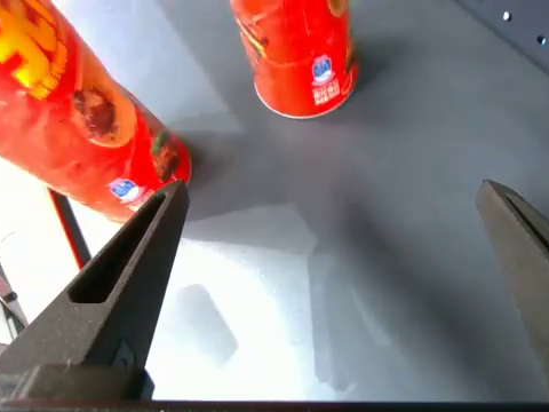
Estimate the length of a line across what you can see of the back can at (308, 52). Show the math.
True size ≈ 5.9 cm
Endpoints: (249, 62), (352, 46)
Size in pixels = √((352 − 249)² + (62 − 46)²) = 104 px
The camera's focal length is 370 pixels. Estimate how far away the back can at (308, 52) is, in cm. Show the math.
Distance from the camera = focal length × true size / size in pixels = 370 × 5.9 / 104 = 21.0 cm
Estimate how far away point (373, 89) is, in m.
0.243
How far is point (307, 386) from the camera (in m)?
0.185
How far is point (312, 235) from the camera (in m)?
0.213
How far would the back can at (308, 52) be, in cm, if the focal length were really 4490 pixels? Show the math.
Distance from the camera = focal length × true size / size in pixels = 4490 × 5.9 / 104 = 254.7 cm
